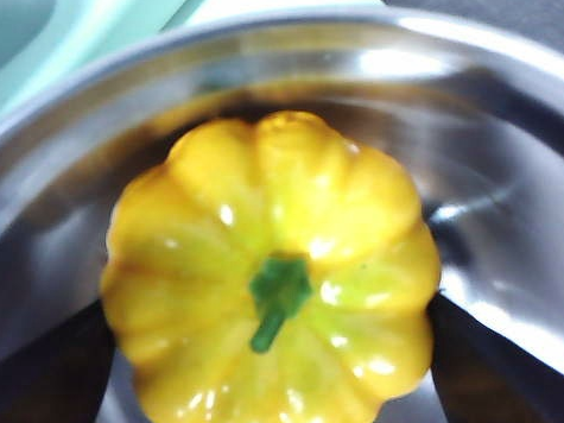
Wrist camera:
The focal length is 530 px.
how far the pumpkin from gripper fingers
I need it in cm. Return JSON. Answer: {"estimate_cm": 2.9}
